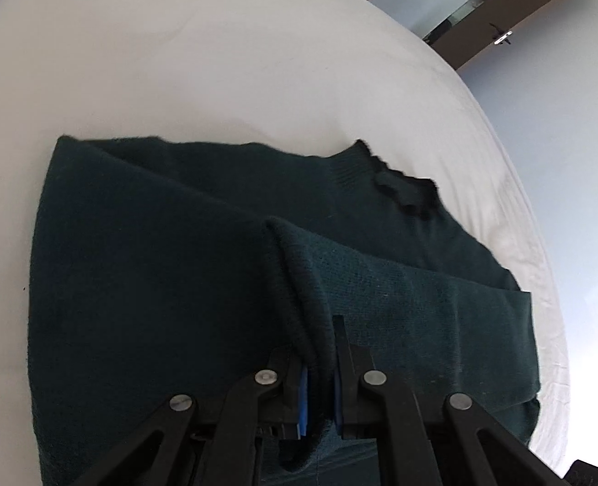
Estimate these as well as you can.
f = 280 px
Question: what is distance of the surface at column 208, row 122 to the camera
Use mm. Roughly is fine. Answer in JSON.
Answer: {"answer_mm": 165}

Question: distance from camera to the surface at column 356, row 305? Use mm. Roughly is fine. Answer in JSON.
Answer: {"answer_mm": 127}

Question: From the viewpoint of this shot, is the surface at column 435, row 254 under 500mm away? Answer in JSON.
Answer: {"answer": true}

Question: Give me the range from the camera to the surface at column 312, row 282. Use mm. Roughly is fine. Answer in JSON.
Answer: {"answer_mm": 110}

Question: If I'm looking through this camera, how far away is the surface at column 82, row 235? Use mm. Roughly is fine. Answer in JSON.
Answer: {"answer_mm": 92}

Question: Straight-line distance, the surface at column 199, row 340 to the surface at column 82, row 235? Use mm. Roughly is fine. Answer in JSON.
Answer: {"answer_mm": 68}

